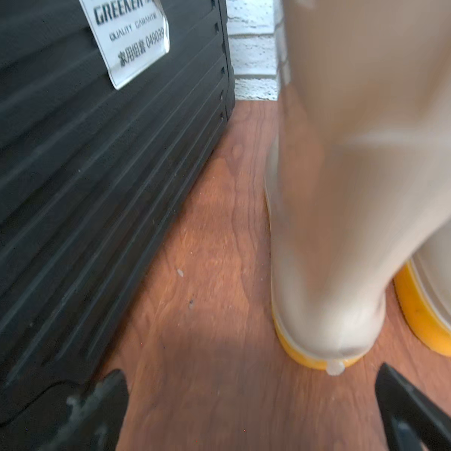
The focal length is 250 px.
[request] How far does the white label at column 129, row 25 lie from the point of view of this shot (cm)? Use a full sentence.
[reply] The photo places the white label at column 129, row 25 at a depth of 13.1 cm.
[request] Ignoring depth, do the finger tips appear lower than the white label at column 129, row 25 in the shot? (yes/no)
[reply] Yes.
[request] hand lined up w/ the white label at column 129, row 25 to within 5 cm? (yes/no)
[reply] No
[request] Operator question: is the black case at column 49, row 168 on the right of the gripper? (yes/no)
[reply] No
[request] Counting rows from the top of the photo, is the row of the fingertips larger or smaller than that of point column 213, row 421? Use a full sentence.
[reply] The row number is smaller for the fingertips.
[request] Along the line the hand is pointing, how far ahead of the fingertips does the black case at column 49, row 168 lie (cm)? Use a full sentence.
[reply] The along-axis distance from the fingertips to the black case at column 49, row 168 works out to 4.0 cm.
